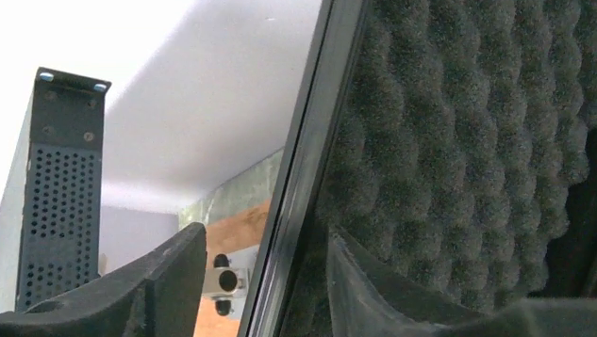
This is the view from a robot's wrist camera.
### distance camera the spot at pixel [287, 255]
(Unit: centimetres) Round it. Leave out the unit.
14

### The spot at pixel [479, 162] — depth (centimetres)? Round it. Leave out the unit.
19

### Is the spot at pixel [407, 211] located more distant from the camera compared to the spot at pixel [563, 270]? (Y/N)
N

